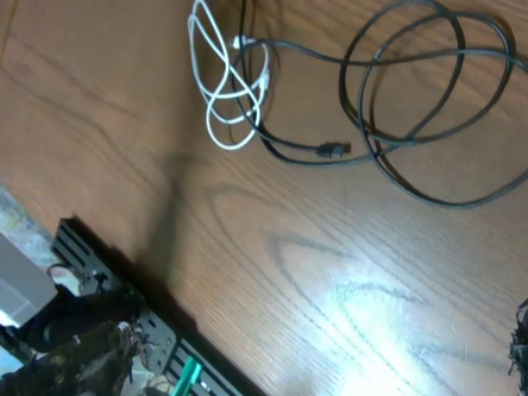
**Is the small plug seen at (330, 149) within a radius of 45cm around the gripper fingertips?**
yep

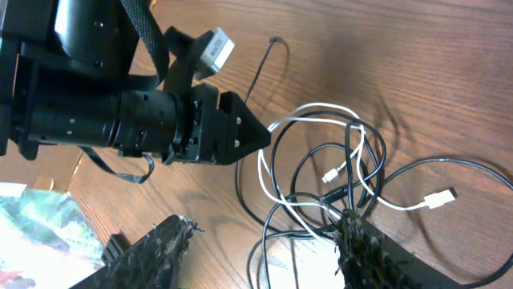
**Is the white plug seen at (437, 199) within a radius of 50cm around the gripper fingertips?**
yep

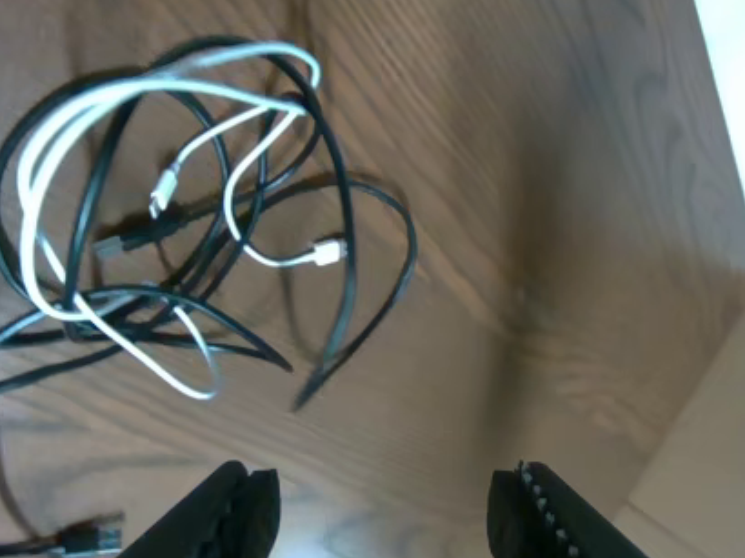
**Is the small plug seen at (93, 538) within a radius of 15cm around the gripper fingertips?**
nope

